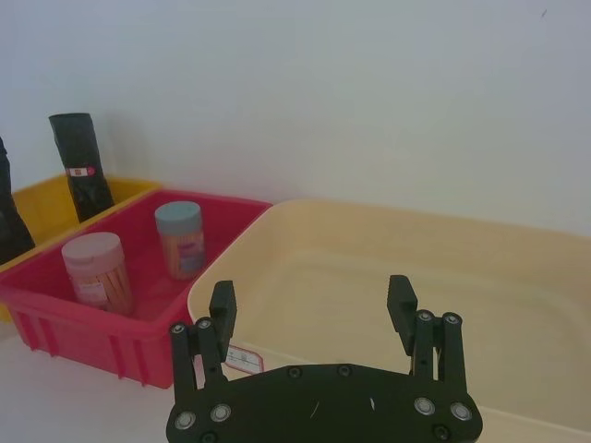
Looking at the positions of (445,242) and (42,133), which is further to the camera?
(42,133)

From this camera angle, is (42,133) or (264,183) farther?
(42,133)

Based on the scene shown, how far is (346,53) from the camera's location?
372mm

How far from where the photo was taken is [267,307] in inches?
14.98

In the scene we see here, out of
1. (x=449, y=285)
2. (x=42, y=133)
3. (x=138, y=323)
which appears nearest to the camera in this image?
(x=138, y=323)

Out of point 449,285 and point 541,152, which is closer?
point 541,152

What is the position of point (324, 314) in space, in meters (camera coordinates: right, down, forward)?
(0.028, 0.095, 0.372)

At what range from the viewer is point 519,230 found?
1.245 ft

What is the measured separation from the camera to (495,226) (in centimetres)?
38.5

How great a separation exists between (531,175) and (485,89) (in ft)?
0.328

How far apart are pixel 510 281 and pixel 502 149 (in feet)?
0.476

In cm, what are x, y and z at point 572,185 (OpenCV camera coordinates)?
(27.0, -3.6, 35.2)

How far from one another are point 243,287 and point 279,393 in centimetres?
25.9

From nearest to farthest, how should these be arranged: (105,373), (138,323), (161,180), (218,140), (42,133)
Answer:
(138,323)
(105,373)
(218,140)
(161,180)
(42,133)

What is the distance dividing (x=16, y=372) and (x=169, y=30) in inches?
15.17

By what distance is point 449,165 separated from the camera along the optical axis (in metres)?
0.385

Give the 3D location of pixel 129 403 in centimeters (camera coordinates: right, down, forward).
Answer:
(-13.1, 14.3, 28.1)

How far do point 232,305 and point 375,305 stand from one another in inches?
9.83

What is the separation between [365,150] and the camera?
0.409 metres

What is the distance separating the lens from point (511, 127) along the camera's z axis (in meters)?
0.351

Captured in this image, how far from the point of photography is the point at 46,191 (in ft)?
1.687

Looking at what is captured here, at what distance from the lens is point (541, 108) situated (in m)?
0.335

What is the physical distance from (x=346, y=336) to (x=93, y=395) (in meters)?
0.220
